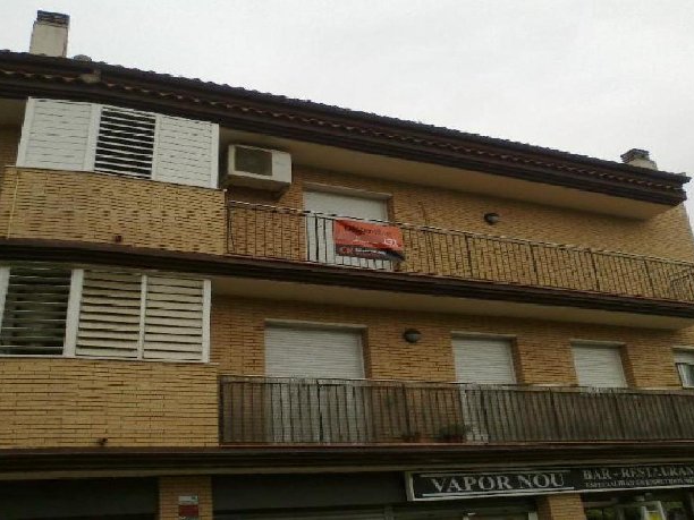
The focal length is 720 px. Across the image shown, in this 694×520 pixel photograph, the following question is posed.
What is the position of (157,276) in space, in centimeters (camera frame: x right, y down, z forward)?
(-264, 24, 1013)

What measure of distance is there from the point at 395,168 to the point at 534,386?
480cm

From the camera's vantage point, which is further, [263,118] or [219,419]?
[263,118]

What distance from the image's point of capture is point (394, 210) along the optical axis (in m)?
13.7

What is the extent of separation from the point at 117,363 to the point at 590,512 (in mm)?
8375

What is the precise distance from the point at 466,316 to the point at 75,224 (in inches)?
268

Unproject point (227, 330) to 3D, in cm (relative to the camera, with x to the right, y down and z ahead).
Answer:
(-181, 107, 1101)

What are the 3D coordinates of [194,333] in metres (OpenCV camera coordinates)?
(-2.08, 1.01, 9.94)

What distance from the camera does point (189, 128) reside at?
1144 centimetres

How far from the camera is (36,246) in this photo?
9526mm

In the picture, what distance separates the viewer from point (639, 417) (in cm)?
1295

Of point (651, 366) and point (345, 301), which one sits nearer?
point (345, 301)

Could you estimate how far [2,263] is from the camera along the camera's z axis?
9.58 metres

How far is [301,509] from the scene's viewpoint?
33.3 feet

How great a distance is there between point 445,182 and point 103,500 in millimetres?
8581

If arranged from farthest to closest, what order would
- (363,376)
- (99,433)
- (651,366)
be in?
1. (651,366)
2. (363,376)
3. (99,433)

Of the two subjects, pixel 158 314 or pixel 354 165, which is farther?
pixel 354 165

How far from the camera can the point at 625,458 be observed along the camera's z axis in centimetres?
1247

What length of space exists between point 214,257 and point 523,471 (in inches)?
237

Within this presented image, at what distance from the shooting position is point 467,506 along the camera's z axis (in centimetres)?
1126

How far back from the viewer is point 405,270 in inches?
496

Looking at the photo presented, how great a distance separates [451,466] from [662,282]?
7093 mm

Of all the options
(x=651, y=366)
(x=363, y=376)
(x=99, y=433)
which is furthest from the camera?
(x=651, y=366)
